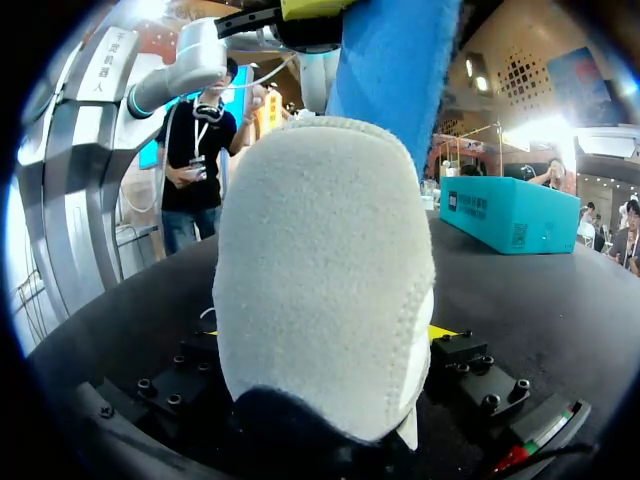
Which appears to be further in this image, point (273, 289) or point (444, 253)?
point (444, 253)

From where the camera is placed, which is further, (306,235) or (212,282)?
(212,282)

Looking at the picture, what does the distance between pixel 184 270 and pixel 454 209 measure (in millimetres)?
629

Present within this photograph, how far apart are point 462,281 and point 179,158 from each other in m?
1.109

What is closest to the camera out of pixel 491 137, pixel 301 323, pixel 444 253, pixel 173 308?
pixel 301 323

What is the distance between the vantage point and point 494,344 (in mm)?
117

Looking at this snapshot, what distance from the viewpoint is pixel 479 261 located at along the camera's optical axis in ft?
0.914

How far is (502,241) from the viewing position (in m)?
0.297

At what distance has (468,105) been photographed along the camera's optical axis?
4048 millimetres

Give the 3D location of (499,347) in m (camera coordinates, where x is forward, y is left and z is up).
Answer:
(0.112, -0.130, -0.080)

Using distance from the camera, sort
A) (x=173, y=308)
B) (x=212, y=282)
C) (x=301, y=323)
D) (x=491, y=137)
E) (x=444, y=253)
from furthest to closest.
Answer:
(x=491, y=137), (x=444, y=253), (x=212, y=282), (x=173, y=308), (x=301, y=323)

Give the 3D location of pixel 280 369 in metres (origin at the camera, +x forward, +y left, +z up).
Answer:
(0.039, 0.012, -0.027)

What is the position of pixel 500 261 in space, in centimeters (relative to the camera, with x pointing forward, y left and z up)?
(27.0, -27.7, -2.6)

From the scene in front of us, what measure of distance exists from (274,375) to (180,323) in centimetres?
17.8

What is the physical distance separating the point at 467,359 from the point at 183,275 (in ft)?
1.091

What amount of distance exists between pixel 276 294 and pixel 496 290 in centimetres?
25.8

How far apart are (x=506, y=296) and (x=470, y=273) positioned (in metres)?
0.070

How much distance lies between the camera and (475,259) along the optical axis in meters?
0.288

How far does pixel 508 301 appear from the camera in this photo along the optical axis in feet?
0.545

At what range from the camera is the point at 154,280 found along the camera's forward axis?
226mm

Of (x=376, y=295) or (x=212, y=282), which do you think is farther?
(x=212, y=282)

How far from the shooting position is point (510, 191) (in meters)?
0.263

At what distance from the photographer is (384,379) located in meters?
0.041
